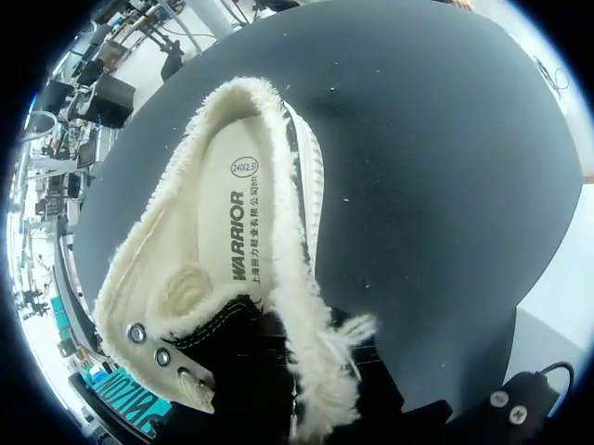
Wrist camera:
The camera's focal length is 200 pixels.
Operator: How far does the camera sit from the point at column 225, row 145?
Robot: around 9.3 cm
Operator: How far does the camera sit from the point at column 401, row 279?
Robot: around 11.7 cm
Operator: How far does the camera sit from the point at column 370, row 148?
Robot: around 11.4 cm
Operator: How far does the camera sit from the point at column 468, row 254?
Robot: around 10.8 cm
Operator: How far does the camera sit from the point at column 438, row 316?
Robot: around 11.4 cm
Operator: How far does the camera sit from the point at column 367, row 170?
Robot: around 11.5 cm
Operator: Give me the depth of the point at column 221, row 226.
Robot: around 9.6 cm
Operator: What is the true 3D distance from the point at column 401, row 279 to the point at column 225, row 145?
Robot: around 13.6 cm
